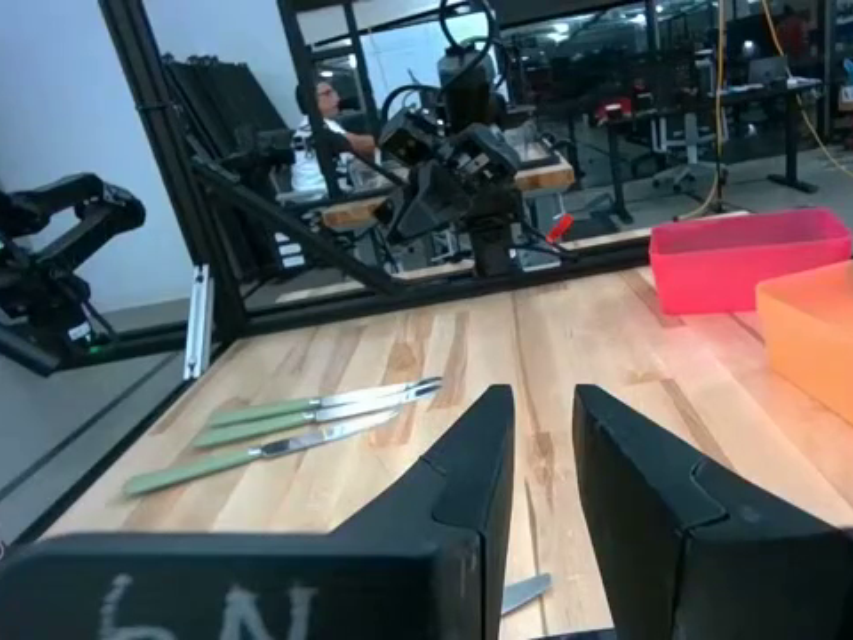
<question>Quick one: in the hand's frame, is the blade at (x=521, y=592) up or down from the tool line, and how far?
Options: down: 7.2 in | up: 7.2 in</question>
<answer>down: 7.2 in</answer>
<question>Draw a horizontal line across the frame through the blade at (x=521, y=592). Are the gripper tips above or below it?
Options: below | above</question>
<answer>above</answer>
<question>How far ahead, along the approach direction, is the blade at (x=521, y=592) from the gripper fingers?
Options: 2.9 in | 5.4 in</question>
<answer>5.4 in</answer>
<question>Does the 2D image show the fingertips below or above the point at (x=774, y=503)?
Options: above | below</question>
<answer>above</answer>
